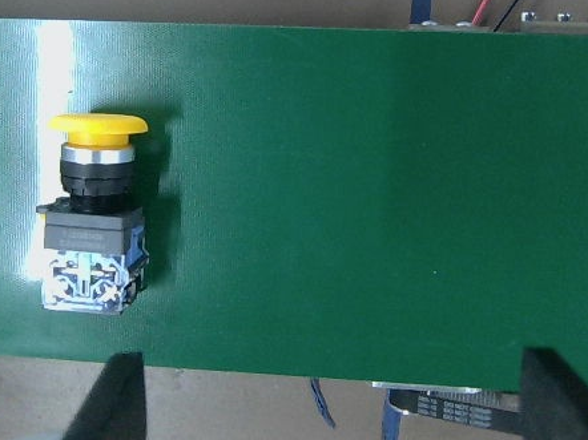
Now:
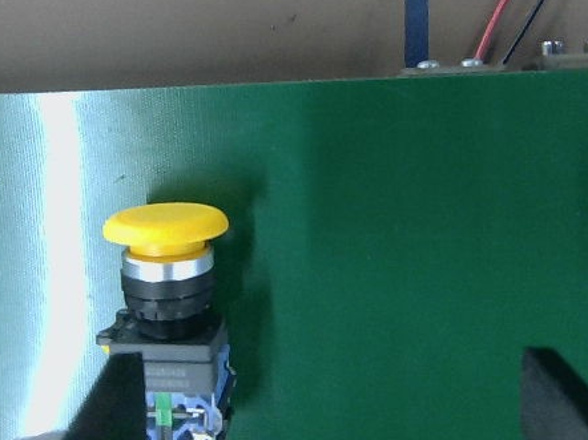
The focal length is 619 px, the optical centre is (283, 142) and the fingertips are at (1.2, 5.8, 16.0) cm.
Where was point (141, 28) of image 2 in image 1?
out of view
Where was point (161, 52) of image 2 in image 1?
[203, 5]
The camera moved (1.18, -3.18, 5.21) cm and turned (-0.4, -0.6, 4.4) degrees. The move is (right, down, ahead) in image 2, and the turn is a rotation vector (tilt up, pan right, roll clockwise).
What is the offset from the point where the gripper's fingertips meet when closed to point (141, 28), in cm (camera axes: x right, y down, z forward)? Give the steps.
In image 1: out of view, so can't triangulate
Estimated depth ~ 28.6 cm
Right of the camera = (x - centre x) * depth / focal length = (141 - 283) * 28.6 / 619 = -6.6 cm
Down from the camera = (y - centre y) * depth / focal length = (28 - 142) * 28.6 / 619 = -5.3 cm
From the fingertips = (right, down, depth) - fingertips = (-6.6, -5.3, 28.6) - (1.2, 5.8, 16.0) = (-7.8, -11.1, 12.6) cm
Between the fingers? no
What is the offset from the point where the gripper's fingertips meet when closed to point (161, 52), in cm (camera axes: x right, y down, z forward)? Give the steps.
In image 1: (203, 5)
Lens distortion: small
Corrected for the turn = (203, 5) rotated by (0.4, 0.6, -4.4) degrees = (199, 7)
Parallax in y = 7 - 52 = -45 px
Pixels from centre = 7 - 142 = -135 px
Depth = (focal length * move down - pixels from centre * move ahead) / parallax = (619 * (-3.18) - (-135) * 5.21) / (-45) = (-1968.42 - (-703.35)) / (-45) = -1265.07 / (-45) = 28.1 cm
Right of the camera = (x - centre x) * depth / focal length = (161 - 283) * 28.1 / 619 = -5.5 cm
Down from the camera = (y - centre y) * depth / focal length = (52 - 142) * 28.1 / 619 = -4.1 cm
From the fingertips = (right, down, depth) - fingertips = (-5.5, -4.1, 28.1) - (1.2, 5.8, 16.0) = (-6.7, -9.9, 12.1) cm
Between the fingers? no
